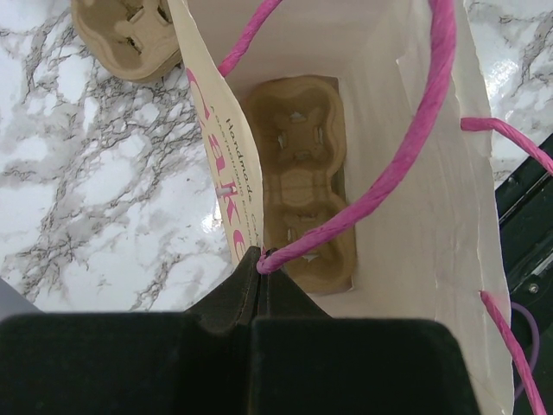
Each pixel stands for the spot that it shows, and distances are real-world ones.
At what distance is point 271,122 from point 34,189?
0.316 metres

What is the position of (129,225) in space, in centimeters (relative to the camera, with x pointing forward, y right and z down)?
(41.5, -18.4, 1.7)

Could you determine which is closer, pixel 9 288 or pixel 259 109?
pixel 259 109

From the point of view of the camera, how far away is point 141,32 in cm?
36.1

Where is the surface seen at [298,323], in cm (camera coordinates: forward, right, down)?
(3.4, 0.2, 1.1)

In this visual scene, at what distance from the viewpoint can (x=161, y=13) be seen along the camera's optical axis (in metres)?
0.359

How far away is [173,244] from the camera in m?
0.415

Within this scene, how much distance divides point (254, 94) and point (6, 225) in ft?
1.194

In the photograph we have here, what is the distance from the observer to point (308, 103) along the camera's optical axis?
321mm

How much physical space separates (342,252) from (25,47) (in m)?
0.432

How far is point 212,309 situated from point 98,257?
40.4 centimetres

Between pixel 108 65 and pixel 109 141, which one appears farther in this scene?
pixel 109 141

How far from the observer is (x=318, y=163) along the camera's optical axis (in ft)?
1.108

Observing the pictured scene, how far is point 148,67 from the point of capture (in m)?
0.327

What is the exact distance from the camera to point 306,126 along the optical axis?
1.101 feet

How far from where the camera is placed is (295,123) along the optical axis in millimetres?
335

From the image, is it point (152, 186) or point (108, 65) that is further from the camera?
point (152, 186)

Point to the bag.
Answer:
[416,174]
